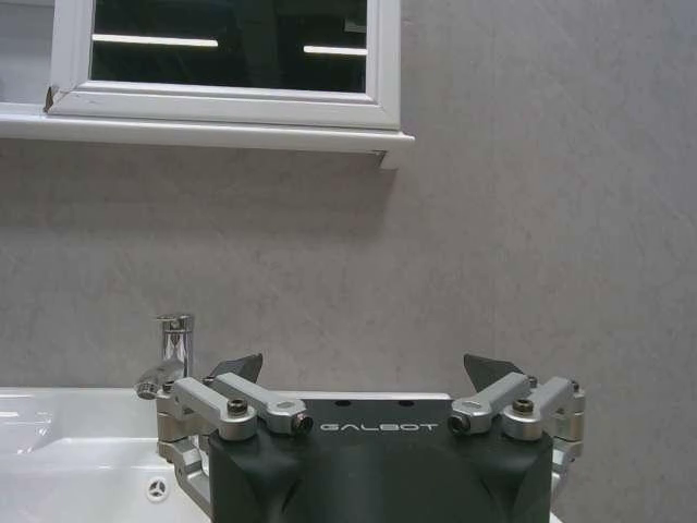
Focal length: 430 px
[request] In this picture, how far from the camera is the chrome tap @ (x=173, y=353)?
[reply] Close to 57.3 centimeters.
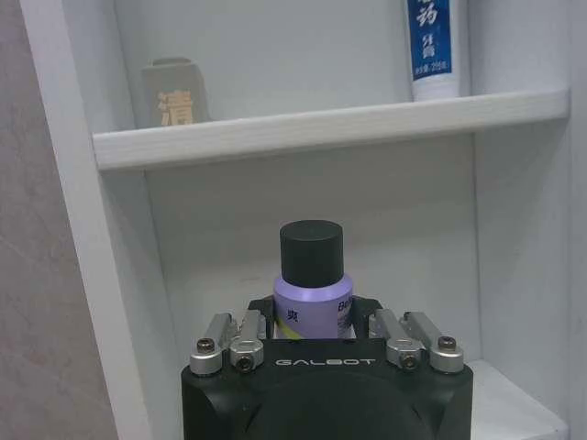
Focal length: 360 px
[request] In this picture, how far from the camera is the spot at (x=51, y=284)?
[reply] Close to 28.0 centimeters.
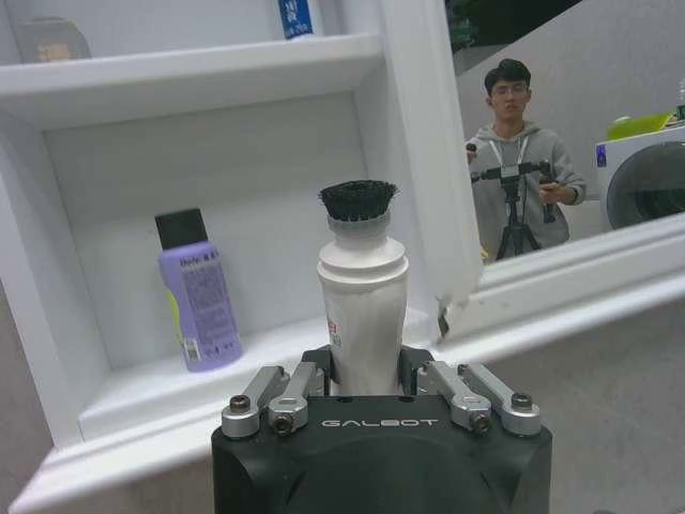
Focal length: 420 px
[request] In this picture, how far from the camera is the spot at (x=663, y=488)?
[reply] Close to 56.6 centimeters.
